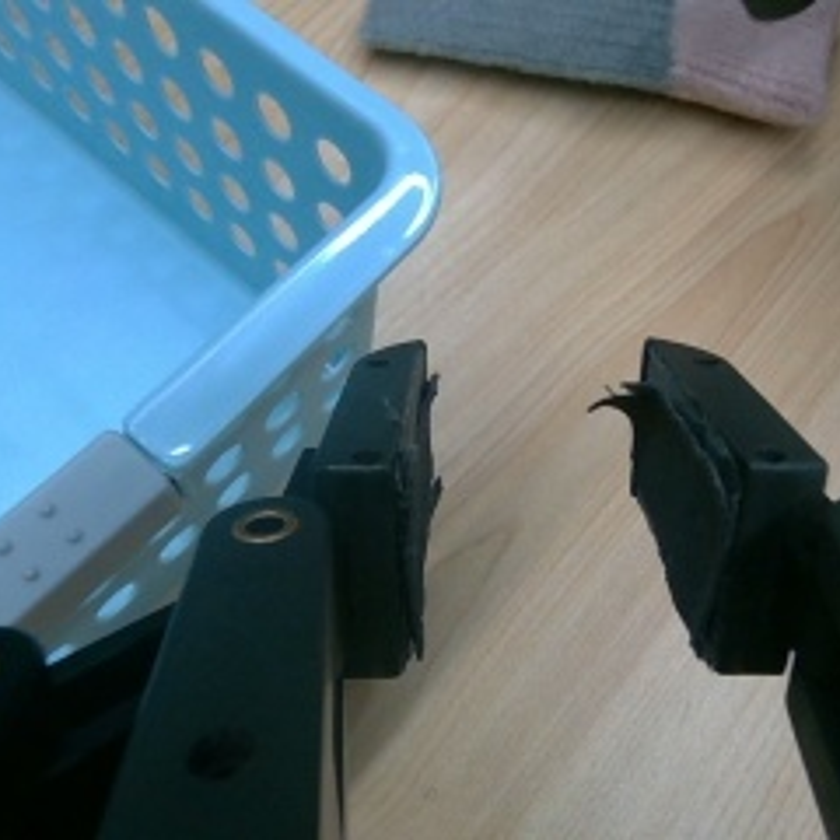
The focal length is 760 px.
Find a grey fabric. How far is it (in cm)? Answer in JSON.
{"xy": [579, 40], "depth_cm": 24.7}
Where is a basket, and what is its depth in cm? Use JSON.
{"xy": [89, 201], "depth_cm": 20.4}
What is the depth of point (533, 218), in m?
0.23
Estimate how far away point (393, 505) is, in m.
0.08
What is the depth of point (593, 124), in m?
0.25
